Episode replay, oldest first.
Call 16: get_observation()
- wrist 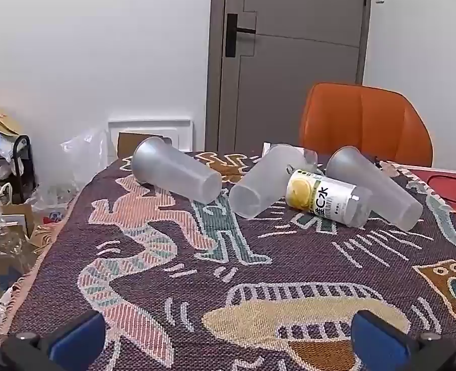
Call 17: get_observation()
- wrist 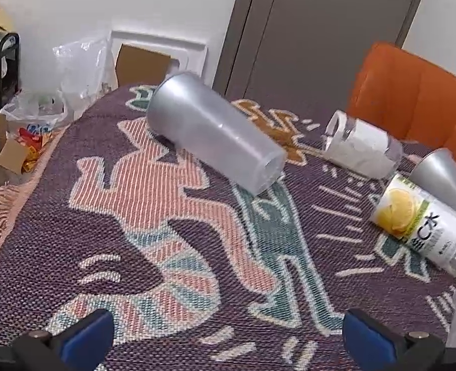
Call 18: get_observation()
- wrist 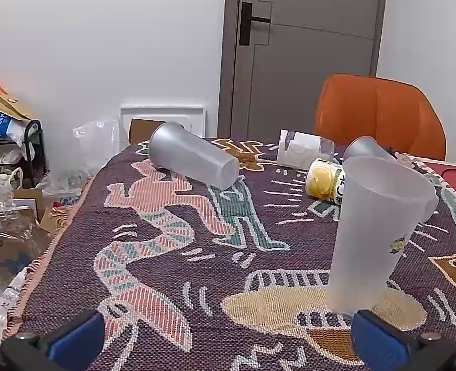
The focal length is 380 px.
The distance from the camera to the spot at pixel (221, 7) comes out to 180 centimetres.
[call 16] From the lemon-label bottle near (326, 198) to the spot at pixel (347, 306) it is 20 centimetres.
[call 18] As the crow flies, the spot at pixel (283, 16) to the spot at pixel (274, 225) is 166 centimetres.
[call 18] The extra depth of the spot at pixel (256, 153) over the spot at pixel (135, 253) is 34 centimetres.
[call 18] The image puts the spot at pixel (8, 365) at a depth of 7 centimetres.
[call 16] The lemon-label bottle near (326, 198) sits 55 centimetres from the camera.
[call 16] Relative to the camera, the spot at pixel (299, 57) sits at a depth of 196 centimetres.
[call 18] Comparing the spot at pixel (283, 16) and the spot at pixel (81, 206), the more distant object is the spot at pixel (283, 16).
